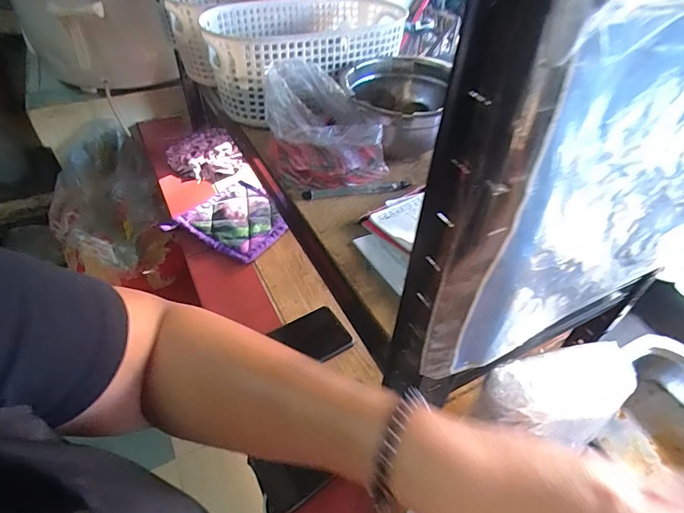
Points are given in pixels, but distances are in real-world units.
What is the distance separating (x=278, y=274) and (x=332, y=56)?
33.6 cm

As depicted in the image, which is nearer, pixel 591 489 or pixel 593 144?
pixel 591 489

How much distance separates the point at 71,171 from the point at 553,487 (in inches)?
47.75

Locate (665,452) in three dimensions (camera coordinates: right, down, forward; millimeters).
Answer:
(399, 242, 515)

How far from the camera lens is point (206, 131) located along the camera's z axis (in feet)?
3.324

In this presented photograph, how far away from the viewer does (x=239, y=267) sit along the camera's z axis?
70.2cm

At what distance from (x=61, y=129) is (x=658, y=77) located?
1190 millimetres

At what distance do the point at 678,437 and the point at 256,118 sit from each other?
2.207 ft

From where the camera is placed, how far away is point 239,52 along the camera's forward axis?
49.1cm

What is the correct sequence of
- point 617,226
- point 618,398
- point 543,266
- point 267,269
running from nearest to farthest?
point 543,266 < point 617,226 < point 618,398 < point 267,269

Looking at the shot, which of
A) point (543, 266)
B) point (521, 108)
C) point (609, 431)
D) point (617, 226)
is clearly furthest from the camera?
point (609, 431)

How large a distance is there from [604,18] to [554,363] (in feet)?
0.873

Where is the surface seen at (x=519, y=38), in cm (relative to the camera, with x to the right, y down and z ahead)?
(6.1, -7.6, 14.5)

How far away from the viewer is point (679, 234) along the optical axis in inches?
13.16

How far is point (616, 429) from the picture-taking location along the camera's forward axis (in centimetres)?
52.6

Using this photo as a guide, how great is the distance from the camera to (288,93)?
458 mm

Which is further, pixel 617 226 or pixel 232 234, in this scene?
pixel 232 234

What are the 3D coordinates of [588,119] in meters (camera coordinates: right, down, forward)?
(0.104, -0.057, 0.175)

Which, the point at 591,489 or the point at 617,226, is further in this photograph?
the point at 617,226

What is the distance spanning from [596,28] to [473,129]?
53 mm

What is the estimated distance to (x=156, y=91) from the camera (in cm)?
104.7

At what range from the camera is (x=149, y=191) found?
1.049 meters

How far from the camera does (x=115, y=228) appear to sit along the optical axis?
3.613 ft
